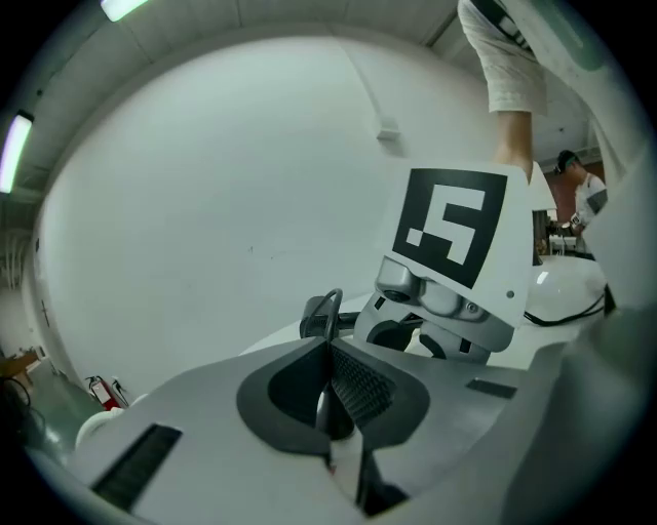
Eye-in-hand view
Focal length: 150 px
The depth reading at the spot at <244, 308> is 0.434 metres.
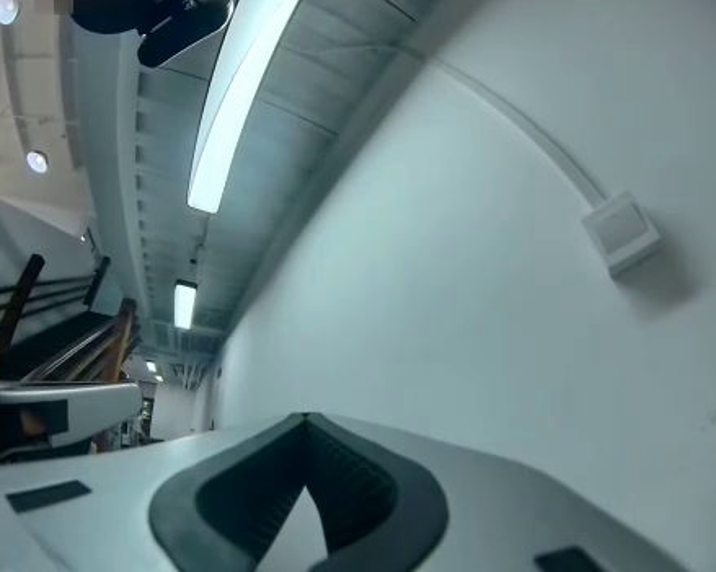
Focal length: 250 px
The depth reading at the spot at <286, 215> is 1.795 metres.
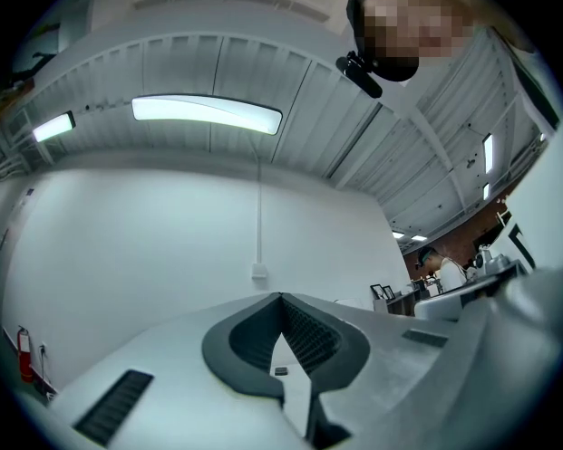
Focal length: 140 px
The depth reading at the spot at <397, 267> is 1.347 metres.
